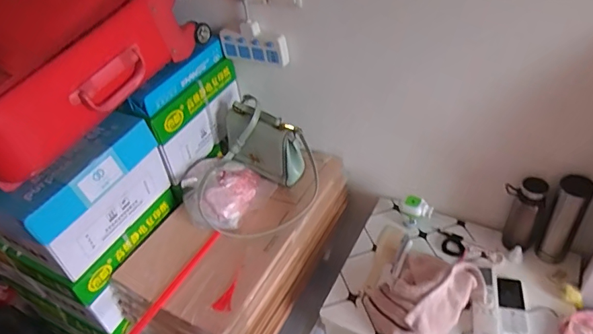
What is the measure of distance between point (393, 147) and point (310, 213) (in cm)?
29.4

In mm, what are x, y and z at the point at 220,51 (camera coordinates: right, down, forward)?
(-186, -283, 1107)

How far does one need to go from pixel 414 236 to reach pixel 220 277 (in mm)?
478

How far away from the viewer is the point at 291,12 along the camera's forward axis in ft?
3.28

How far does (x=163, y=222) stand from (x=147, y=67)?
37.6 centimetres

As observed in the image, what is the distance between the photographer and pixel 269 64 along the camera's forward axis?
3.522ft

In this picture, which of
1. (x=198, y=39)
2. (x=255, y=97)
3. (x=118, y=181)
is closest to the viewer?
(x=118, y=181)

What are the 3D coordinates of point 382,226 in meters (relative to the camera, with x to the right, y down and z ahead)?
(0.218, 0.150, 1.137)

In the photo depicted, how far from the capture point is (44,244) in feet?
2.70

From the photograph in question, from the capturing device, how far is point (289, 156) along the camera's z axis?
1.08 meters

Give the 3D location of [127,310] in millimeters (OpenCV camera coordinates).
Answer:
(-398, 336, 1059)

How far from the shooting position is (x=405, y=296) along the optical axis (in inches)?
35.53

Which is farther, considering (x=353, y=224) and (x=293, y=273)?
(x=353, y=224)

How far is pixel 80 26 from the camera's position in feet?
2.57

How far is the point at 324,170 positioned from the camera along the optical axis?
3.874 feet

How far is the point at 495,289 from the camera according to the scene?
0.96 meters

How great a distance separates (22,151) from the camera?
0.79 metres

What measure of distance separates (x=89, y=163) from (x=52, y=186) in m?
0.08

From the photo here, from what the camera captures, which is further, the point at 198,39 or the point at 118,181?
the point at 198,39

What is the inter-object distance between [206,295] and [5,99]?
519 mm

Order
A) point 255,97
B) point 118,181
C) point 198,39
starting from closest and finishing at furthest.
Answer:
point 118,181, point 198,39, point 255,97

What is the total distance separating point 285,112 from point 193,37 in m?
0.29

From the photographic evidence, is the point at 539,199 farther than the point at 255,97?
No
